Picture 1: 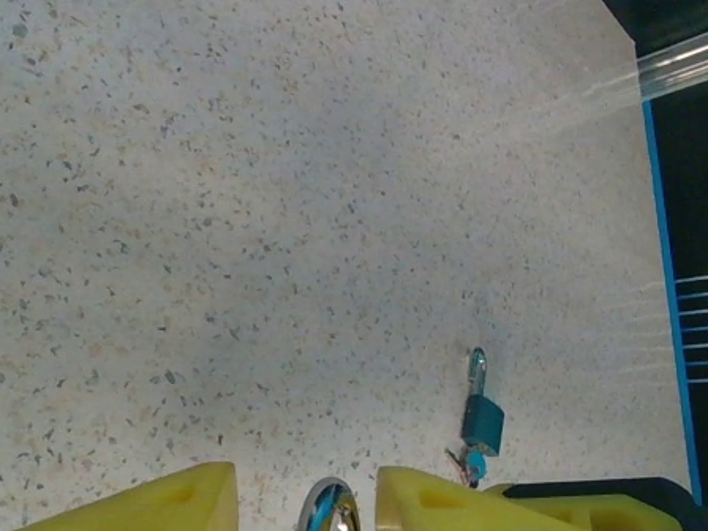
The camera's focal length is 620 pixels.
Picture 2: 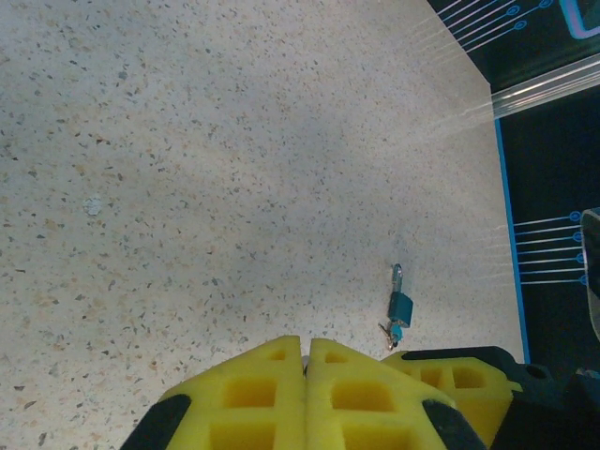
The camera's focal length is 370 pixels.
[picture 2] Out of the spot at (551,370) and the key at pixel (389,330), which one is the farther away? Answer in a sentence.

It would be the spot at (551,370).

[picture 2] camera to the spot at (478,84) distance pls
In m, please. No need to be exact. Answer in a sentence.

It's roughly 0.66 m from the lens.

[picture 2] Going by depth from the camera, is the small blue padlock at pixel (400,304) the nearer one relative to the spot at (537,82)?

yes

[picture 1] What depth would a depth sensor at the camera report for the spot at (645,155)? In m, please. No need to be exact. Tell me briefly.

Roughly 0.69 m.

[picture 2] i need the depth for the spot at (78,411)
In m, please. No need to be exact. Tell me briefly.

Roughly 0.15 m from the viewpoint.

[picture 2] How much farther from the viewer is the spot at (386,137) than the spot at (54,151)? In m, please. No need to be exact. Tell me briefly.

0.22 m more distance.

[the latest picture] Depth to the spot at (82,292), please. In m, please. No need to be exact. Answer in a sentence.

I'd say 0.16 m.

